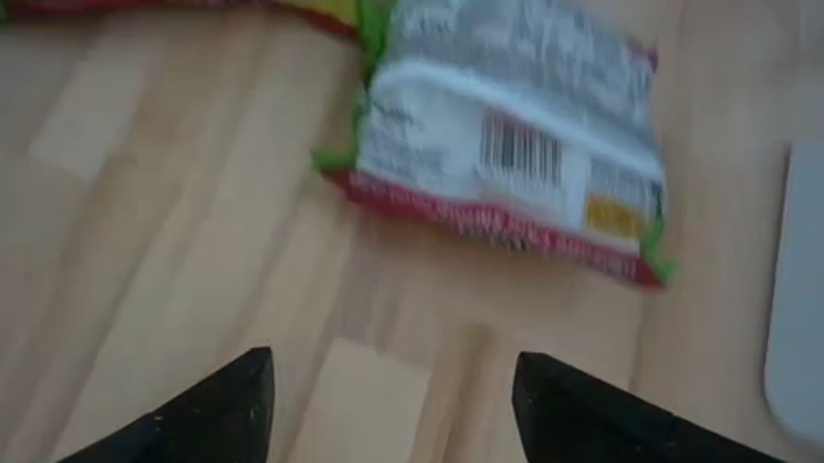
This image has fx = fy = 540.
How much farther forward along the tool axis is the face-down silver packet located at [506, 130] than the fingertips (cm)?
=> 9.3 cm.
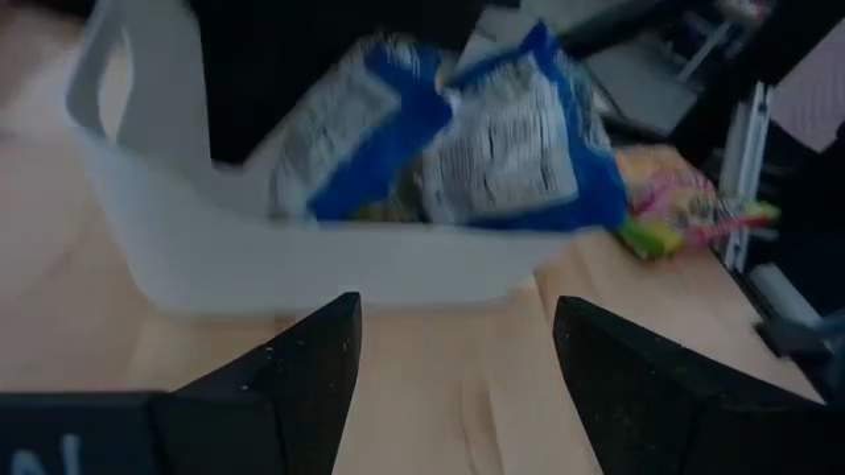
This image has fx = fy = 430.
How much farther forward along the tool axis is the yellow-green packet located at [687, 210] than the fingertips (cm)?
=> 19.0 cm.
